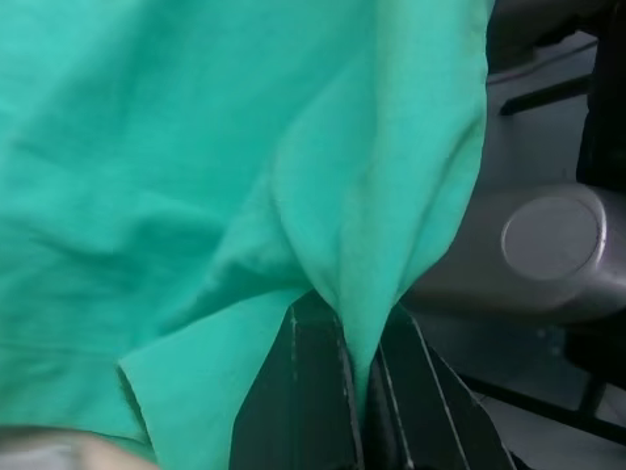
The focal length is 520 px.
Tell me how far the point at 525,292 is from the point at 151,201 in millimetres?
283

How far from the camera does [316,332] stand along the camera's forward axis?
0.070 m

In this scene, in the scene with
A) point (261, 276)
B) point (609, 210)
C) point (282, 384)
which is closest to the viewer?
point (282, 384)

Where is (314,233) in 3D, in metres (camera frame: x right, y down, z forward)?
(0.000, 0.000, 0.082)

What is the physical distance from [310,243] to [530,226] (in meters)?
0.300

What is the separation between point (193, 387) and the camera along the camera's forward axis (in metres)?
0.095

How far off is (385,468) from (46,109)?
131 millimetres

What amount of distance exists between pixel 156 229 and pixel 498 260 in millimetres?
279

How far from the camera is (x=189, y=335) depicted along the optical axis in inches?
4.04

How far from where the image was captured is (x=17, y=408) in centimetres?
13.3

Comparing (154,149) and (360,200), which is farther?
(154,149)

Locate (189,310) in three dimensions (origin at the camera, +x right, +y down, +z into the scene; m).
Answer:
(-0.030, 0.018, 0.123)

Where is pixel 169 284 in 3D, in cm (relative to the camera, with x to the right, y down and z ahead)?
(-3.8, 1.3, 13.5)

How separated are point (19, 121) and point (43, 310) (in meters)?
0.054

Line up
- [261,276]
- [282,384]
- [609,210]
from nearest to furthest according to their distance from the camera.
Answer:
[282,384], [261,276], [609,210]

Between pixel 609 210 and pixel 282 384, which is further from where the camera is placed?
pixel 609 210

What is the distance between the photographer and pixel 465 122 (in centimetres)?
7.7

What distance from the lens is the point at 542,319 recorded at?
0.356m

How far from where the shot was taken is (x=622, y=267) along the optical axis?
310 mm

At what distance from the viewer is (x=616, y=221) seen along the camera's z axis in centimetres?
31.5

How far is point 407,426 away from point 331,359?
1.3cm

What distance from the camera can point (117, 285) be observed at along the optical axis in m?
0.135

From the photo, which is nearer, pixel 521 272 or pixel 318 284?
pixel 318 284
